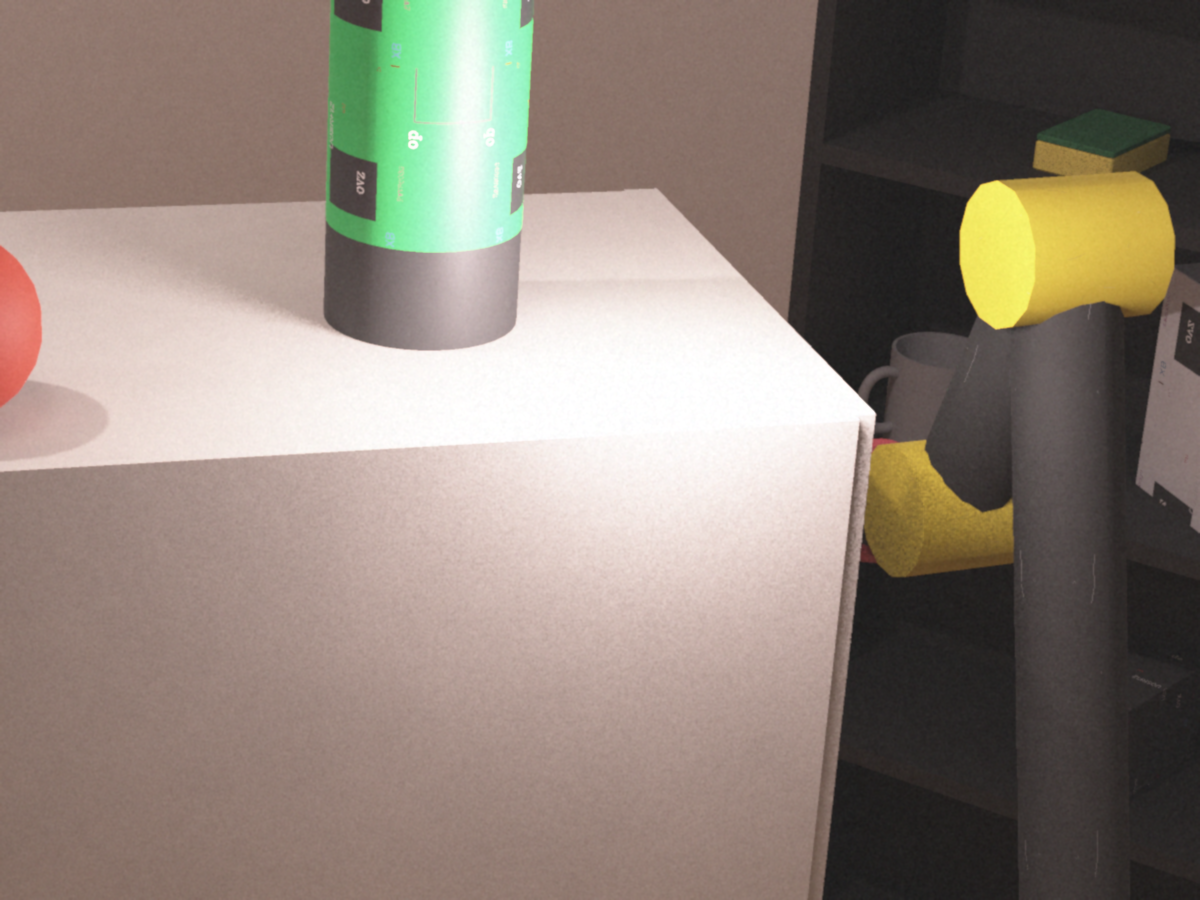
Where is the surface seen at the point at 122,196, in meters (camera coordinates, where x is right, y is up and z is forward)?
(-0.672, 0.357, 3.867)

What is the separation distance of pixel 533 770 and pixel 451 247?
0.652 feet

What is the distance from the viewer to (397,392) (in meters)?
1.007

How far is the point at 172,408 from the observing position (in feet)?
3.217

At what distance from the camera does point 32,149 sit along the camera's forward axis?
3810mm

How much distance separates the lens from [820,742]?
1064mm

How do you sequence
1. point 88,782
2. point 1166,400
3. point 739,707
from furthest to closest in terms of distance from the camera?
1. point 1166,400
2. point 739,707
3. point 88,782

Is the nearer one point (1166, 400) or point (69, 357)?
point (69, 357)

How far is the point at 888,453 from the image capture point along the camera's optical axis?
1.211 m

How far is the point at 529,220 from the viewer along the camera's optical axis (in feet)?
3.927

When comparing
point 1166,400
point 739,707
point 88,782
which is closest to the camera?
point 88,782

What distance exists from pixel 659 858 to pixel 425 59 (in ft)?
1.047

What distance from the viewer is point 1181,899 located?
273.6cm

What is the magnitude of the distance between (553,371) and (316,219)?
19.1 centimetres

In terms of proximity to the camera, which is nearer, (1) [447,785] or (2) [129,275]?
(1) [447,785]

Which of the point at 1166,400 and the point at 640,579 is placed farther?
the point at 1166,400

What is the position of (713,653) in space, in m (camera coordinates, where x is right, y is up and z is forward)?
(0.043, -0.077, 1.033)

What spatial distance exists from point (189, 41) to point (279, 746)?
2920mm

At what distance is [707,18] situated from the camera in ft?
12.997

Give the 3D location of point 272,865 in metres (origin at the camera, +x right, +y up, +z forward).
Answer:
(-0.121, -0.153, 1.015)

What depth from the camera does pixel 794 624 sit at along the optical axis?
1.038 meters

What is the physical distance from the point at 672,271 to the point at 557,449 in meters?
0.190

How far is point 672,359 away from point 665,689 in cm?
12.7
